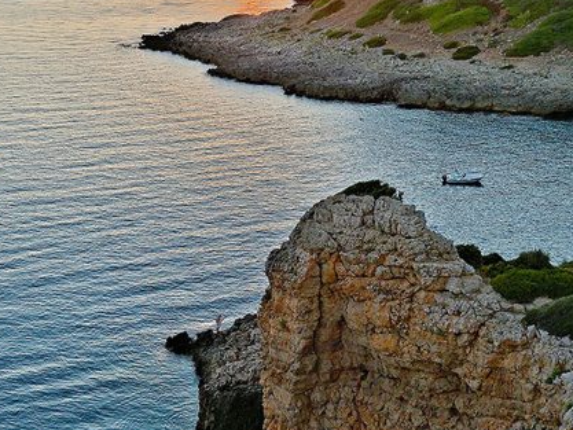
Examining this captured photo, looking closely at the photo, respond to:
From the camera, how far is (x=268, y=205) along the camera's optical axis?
7206 centimetres

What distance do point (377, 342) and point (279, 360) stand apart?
250 centimetres

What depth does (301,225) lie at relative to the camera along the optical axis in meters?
24.2

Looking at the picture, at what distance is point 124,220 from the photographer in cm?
6722

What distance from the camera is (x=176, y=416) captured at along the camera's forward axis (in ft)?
149

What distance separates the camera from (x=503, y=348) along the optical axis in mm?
21198

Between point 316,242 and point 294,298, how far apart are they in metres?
1.30

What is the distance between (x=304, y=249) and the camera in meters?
23.9

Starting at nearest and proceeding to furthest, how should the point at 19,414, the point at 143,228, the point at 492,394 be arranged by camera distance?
the point at 492,394 → the point at 19,414 → the point at 143,228

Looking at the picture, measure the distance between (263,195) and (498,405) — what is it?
53.1 metres

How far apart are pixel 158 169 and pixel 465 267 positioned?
5863 cm

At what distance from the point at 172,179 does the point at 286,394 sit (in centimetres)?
5351

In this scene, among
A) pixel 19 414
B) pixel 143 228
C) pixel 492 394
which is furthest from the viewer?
pixel 143 228

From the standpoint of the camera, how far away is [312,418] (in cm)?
2444

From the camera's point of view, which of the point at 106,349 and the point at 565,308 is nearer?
the point at 565,308

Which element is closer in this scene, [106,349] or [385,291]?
[385,291]

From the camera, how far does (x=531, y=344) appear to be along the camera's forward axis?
20881mm

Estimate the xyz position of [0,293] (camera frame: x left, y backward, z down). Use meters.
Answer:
(14.27, -55.11, 3.91)

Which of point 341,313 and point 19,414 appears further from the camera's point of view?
point 19,414

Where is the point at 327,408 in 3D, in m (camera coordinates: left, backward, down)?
(-0.90, -24.24, 4.23)

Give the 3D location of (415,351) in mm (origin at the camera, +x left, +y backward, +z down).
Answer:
(-2613, -22537, 2754)

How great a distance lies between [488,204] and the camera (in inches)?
2848

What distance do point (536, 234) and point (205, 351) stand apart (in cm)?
2449
